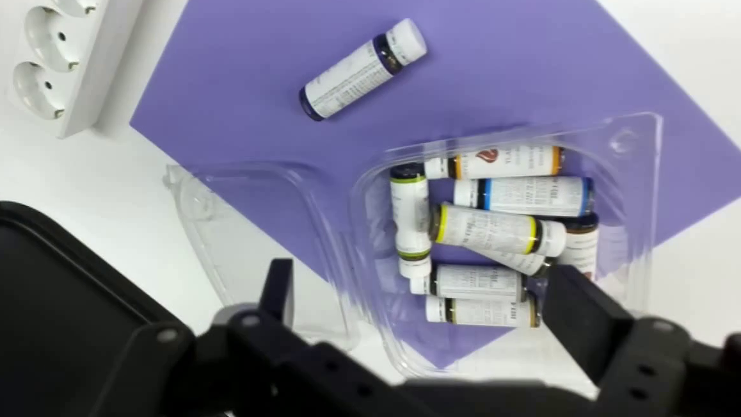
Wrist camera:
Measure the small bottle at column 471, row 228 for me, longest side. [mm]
80
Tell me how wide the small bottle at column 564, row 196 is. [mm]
22
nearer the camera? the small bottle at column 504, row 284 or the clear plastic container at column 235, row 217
small bottle
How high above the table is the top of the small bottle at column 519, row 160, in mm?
25
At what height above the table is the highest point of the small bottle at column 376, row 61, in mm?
26
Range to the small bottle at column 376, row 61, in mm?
262
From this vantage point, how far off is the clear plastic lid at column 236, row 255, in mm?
407
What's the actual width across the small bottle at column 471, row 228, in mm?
23
